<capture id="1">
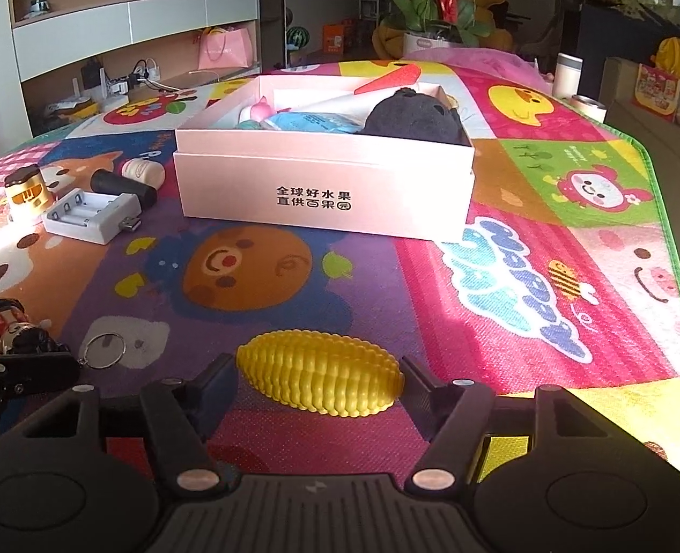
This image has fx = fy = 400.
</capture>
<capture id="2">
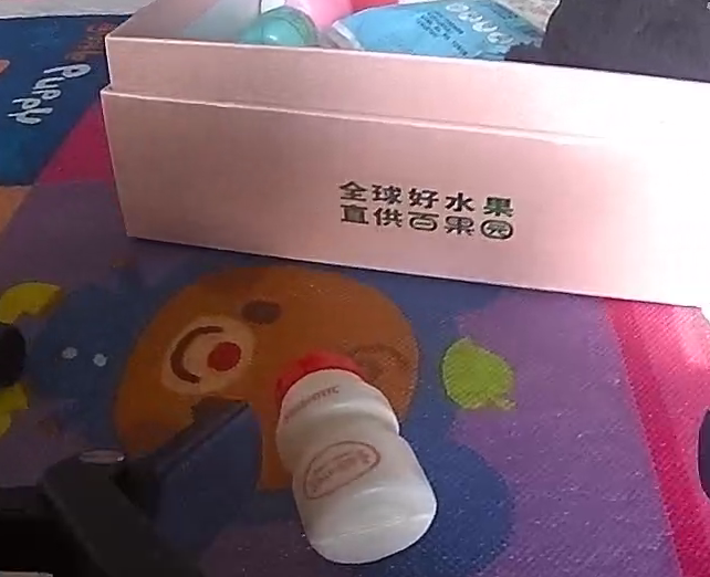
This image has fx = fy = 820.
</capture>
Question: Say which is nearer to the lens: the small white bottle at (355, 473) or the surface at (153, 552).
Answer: surface at (153, 552)

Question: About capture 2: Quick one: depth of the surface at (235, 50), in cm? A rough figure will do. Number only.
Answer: 21

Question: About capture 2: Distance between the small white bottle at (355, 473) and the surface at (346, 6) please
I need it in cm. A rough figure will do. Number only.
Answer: 23

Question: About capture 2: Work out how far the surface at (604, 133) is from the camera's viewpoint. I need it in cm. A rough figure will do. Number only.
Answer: 20

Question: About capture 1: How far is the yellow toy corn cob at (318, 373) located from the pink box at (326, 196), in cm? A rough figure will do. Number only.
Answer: 16

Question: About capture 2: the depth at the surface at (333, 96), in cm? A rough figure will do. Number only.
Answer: 21

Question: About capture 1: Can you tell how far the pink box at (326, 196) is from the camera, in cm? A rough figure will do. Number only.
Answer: 25

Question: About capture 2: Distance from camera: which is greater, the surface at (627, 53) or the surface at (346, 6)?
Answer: surface at (346, 6)

